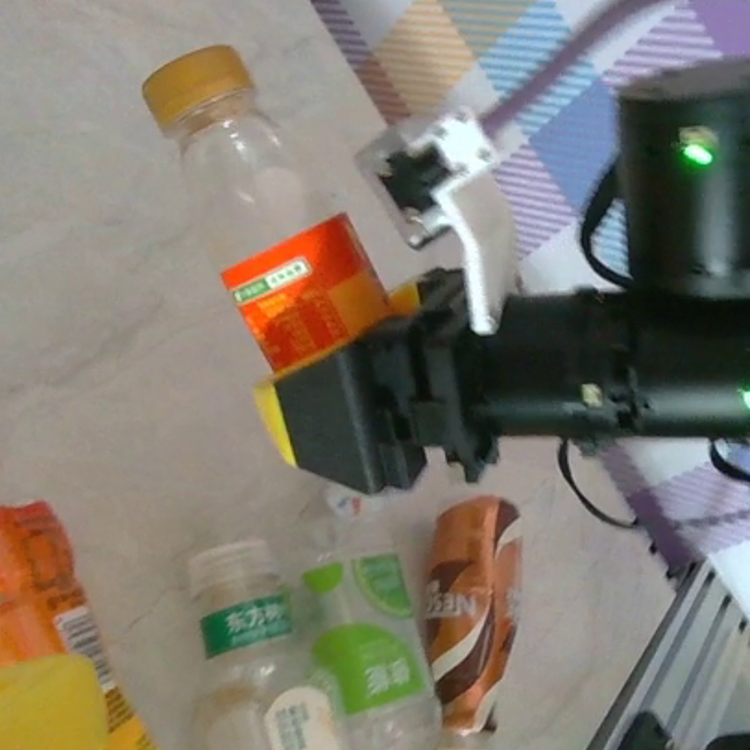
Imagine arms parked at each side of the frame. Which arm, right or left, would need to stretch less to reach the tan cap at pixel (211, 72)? left
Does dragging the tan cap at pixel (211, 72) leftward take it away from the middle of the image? yes
